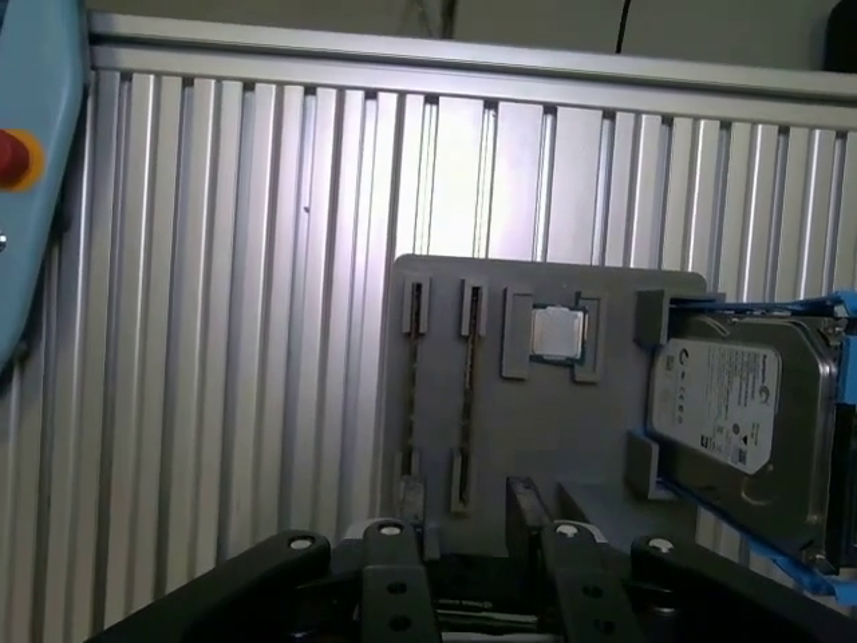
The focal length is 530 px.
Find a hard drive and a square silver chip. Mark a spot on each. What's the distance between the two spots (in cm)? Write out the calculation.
Hard drive: pixel (731, 415), depth: about 25.7 cm
Square silver chip: pixel (560, 332), depth: about 33.6 cm
Offset across the image: about 7.6 cm
Depth offset = 33.6 - 25.7 = 7.9 cm
Straight-line distance = sqrt(offset across the image^2 + depth offset^2) = sqrt(7.6^2 + 7.9^2) = 11.0 cm
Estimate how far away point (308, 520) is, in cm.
35.2
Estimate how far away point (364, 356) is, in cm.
35.0
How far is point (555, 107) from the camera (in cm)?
34.7
